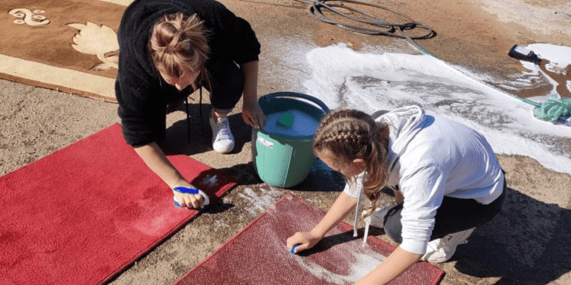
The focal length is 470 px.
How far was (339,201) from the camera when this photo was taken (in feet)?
7.21

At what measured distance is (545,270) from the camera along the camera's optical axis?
2.35m

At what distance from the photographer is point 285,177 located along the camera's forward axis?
8.57 ft

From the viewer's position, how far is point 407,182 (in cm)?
172

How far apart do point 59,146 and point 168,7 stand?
4.01 ft

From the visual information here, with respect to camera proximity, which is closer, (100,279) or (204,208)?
(100,279)

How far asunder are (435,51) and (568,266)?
2579mm

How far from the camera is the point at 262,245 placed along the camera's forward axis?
7.69ft

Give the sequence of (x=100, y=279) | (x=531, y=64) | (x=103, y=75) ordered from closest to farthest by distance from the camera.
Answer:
(x=100, y=279), (x=103, y=75), (x=531, y=64)

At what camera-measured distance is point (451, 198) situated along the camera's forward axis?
2.07m

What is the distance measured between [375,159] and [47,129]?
2.22 m

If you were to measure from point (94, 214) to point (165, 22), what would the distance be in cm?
107

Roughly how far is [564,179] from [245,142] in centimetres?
205

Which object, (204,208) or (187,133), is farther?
(187,133)

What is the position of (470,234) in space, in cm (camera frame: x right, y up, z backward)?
(92, -46, -234)

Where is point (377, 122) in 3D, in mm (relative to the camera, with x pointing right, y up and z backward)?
(357, 80, -1830)

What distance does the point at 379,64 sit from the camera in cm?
414

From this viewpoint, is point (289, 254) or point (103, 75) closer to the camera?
point (289, 254)

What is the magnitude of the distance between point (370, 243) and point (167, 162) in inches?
44.5

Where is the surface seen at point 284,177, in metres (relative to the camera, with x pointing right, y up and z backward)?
(-0.01, -0.19, -2.61)

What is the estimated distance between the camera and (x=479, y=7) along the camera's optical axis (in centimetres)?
572

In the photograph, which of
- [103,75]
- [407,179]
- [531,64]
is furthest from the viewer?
[531,64]

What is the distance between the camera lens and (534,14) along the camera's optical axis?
224 inches
